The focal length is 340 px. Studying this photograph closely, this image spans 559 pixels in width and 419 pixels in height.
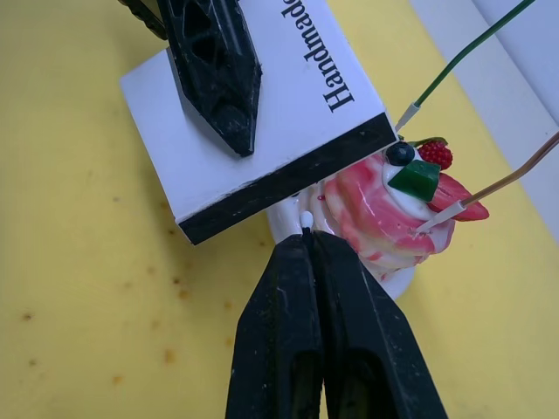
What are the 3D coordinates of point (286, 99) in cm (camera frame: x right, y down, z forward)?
(0.3, -3.7, 11.5)

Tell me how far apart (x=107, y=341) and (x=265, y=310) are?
0.12 metres

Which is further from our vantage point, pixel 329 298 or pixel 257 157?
pixel 257 157

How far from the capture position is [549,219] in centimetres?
44.2

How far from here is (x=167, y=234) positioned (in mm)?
192

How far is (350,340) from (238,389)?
0.069 ft

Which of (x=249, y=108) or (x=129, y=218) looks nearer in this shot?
(x=249, y=108)

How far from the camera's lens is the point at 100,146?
0.20 metres

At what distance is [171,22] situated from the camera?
0.12 meters

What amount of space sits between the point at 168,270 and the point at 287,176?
4.05 inches

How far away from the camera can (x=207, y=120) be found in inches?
4.53

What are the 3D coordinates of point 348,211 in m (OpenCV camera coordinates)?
(0.040, 0.002, 0.192)

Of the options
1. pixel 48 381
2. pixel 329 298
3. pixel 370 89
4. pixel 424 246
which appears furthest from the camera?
pixel 424 246

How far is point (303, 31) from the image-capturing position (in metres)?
0.12

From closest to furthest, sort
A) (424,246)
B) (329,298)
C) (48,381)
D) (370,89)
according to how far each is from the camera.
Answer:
(329,298) < (370,89) < (48,381) < (424,246)

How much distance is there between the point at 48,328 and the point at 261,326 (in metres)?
0.13

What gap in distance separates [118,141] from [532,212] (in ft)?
1.53

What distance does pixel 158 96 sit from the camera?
0.13 meters

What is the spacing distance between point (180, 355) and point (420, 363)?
0.459ft

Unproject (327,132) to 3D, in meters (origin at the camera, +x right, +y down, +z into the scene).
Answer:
(0.016, -0.025, 0.113)

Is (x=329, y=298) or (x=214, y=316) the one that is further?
(x=214, y=316)

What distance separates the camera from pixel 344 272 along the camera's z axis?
74mm

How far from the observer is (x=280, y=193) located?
120 mm
